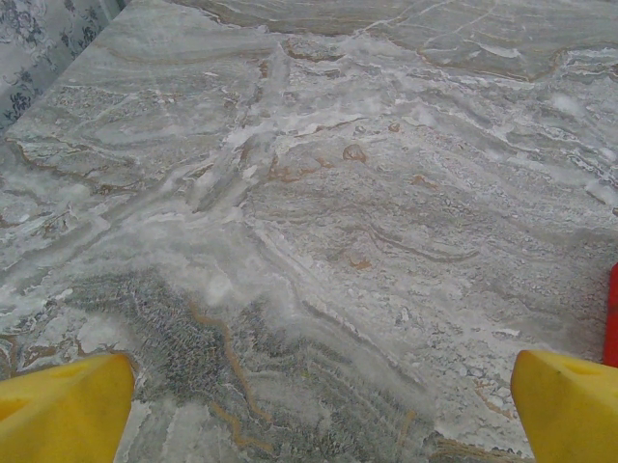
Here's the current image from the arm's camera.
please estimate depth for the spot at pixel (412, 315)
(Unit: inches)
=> 6 in
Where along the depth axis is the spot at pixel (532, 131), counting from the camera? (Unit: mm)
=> 224 mm
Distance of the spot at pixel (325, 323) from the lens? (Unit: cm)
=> 16 cm
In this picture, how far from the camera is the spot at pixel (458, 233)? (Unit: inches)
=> 7 in
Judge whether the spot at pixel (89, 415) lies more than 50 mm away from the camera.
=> yes
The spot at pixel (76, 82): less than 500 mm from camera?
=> yes
